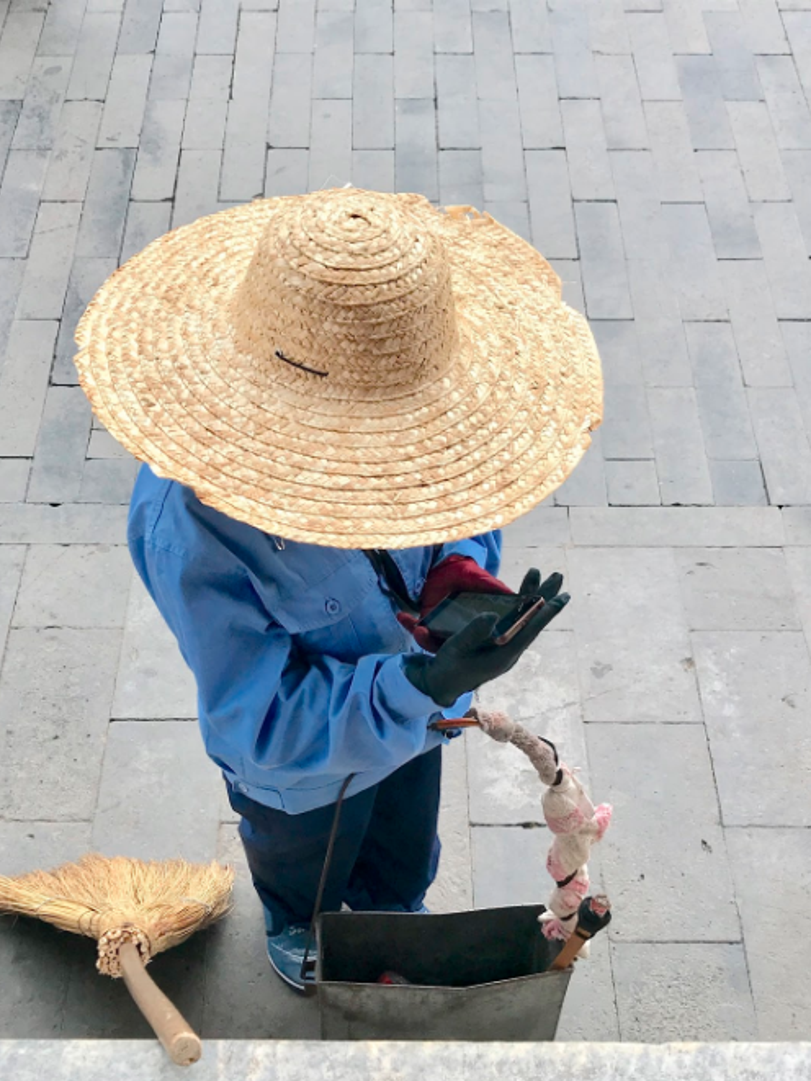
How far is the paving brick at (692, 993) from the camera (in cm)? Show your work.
Opposite edges: (615, 993), (751, 993)
Actual size ≈ 37.1 cm
Size in pixels = 751 - 615 = 136 px
Focal length ≈ 1180 px
Depth = focal length * actual size / size in pixels = 1180 * 37.1 / 136 = 321.9 cm
